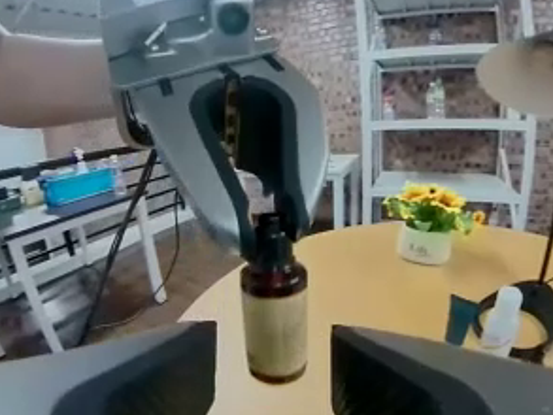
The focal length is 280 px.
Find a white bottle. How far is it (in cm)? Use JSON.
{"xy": [501, 331], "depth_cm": 25.3}
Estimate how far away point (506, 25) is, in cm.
160.6
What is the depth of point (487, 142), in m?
1.874
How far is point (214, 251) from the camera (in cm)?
253.1
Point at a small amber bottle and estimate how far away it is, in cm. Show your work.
Location: (274, 276)
Edge pixels: (242, 298), (304, 298)
Span in the image = 304 - 242 = 62 px
Physical span ~ 2.4 cm
Distance from the camera = focal length * physical span / span in the image = 280 * 2.4 / 62 = 10.8 cm
